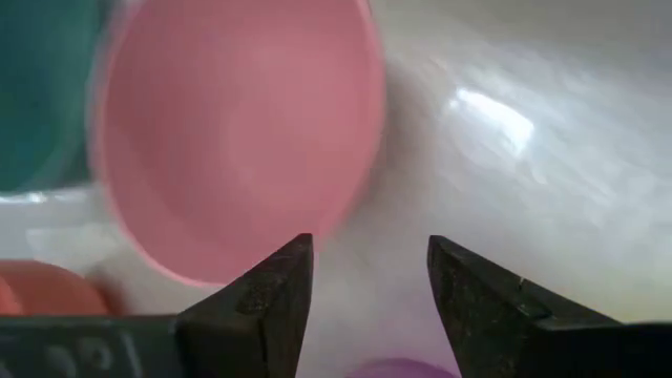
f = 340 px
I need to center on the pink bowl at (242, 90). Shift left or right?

Left

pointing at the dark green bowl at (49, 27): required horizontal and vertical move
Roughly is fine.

220 millimeters to the left; 81 millimeters up

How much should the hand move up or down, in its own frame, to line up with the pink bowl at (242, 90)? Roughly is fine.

40 millimeters up

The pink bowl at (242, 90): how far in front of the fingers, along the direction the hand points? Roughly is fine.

123 millimeters

